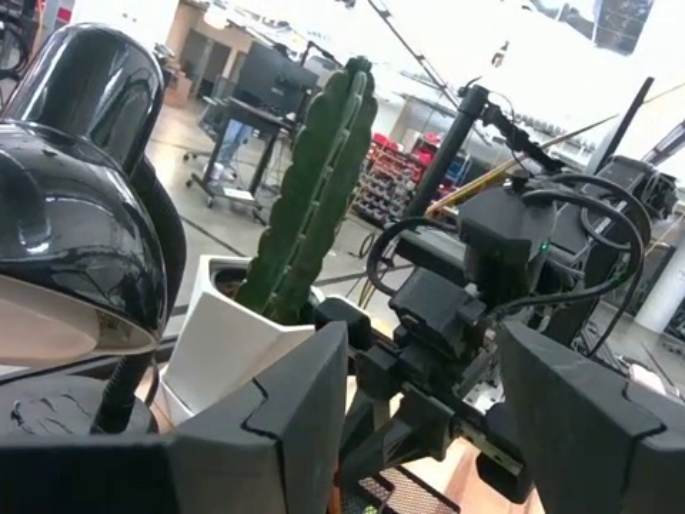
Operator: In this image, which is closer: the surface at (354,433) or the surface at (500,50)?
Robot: the surface at (354,433)
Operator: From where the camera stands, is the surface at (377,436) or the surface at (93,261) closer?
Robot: the surface at (93,261)
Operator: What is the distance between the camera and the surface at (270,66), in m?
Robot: 3.563 metres
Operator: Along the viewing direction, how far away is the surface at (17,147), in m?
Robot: 0.185 metres
